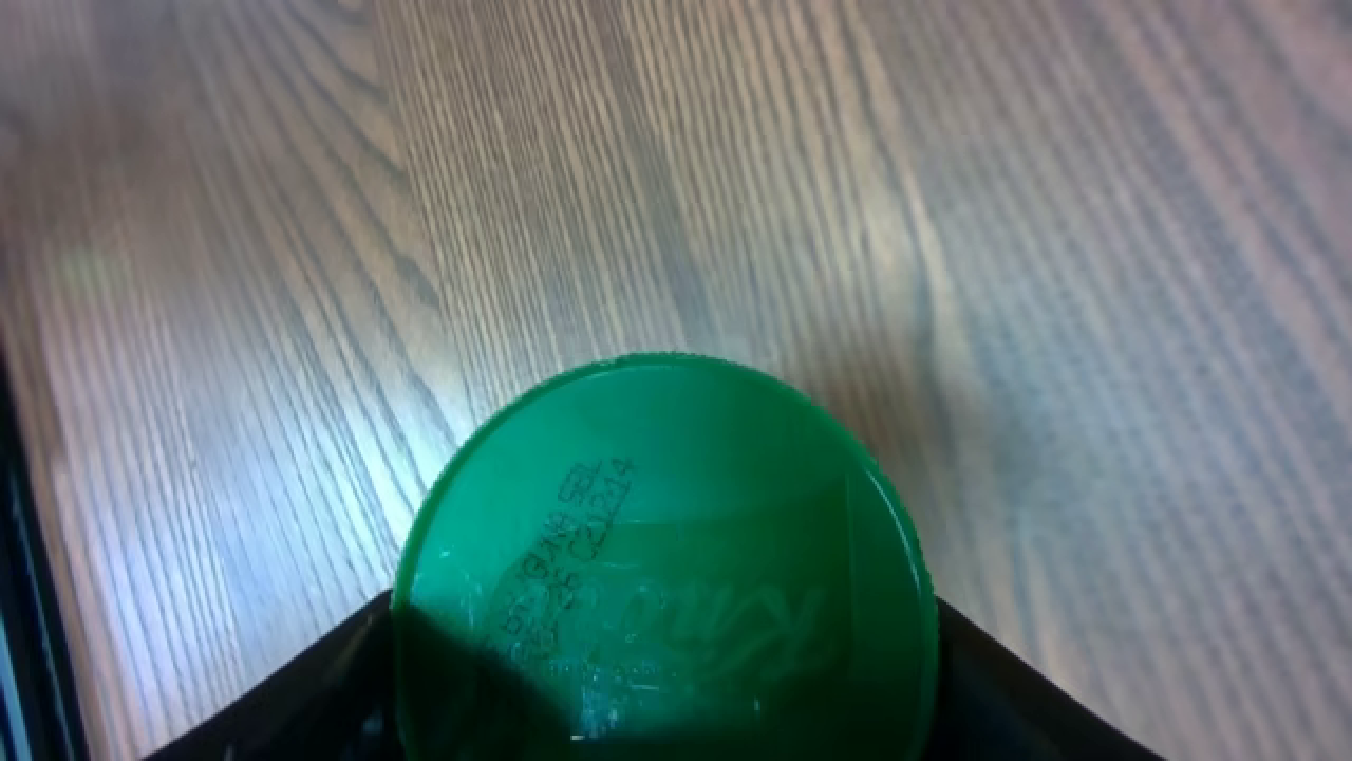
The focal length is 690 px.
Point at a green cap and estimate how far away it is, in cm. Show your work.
Pixel: (664, 592)
Edge pixels: (402, 557), (919, 555)
Size in the image = √((919 − 402)² + (557 − 555)²) = 517 px
Real size ≈ 5.7 cm
Distance = focal length × real size ÷ size in the image = 690 × 5.7 ÷ 517 = 7.6 cm
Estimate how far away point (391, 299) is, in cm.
25.0
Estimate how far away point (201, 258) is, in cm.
27.0
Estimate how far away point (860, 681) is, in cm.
7.1
